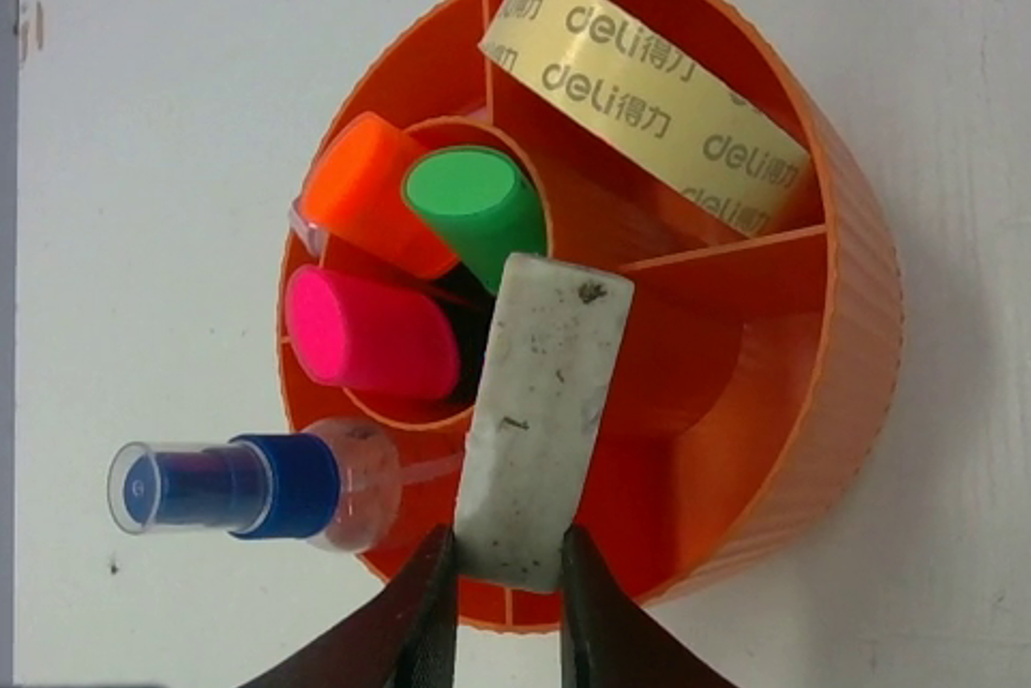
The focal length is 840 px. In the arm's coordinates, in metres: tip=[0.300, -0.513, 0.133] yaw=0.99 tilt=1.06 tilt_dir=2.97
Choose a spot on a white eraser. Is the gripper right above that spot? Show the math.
White eraser: at (560, 313)
Spot straight below the gripper: (505, 581)
Offset right in the picture ≈ 0.021 m
Offset up in the picture ≈ 0.043 m
Picture right, in the arm's axes = (cos(yaw), sin(yaw)) = (cos(0.99), sin(0.99)) = (0.549, 0.836)
Picture up, in the arm's axes = (-sin(yaw), cos(yaw)) = (-0.836, 0.549)
Move = offset right × picture right + offset up × picture up = 0.021 × (0.549, 0.836) + 0.043 × (-0.836, 0.549) = (-0.024, 0.041) m
Goal = tip + move = (0.300, -0.513) + (-0.024, 0.041) = (0.276, -0.472) m
Length of the move = √((-0.024)² + 0.041²) = 0.048 m
Lined up (within 0.02 m)? 0.048 ≥ 0.02, so no
